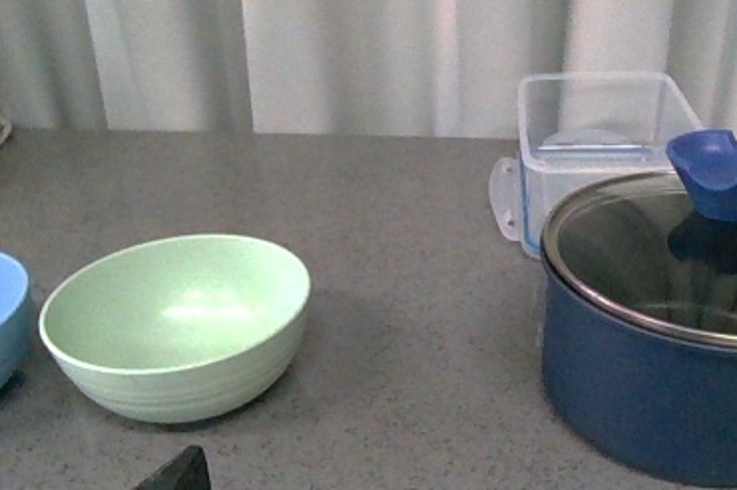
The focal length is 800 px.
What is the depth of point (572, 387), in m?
0.381
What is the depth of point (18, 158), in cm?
73.2
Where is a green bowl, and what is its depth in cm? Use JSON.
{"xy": [180, 323], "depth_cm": 46.3}
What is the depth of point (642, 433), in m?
0.358
